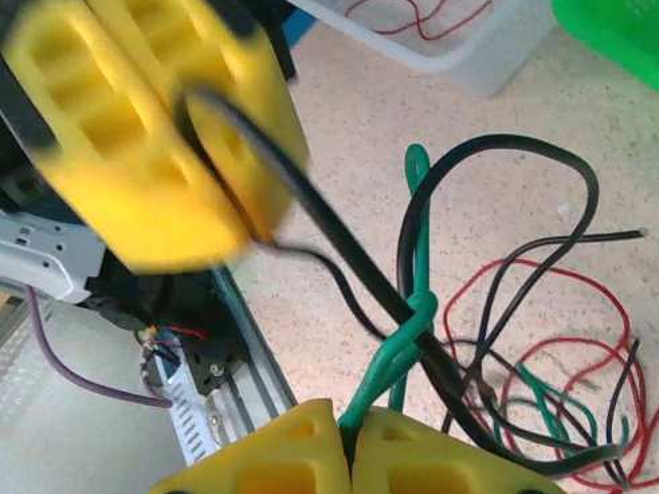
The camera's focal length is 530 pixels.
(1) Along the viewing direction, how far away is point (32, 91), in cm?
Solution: Maybe 10.0 centimeters.
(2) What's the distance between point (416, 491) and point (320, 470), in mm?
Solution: Estimated: 14 millimeters.
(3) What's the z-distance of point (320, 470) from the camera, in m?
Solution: Roughly 0.070 meters.
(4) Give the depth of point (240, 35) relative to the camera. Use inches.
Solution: Close to 4.1 inches.
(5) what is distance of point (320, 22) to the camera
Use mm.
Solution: About 703 millimeters from the camera.
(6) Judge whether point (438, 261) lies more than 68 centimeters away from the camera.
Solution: nope
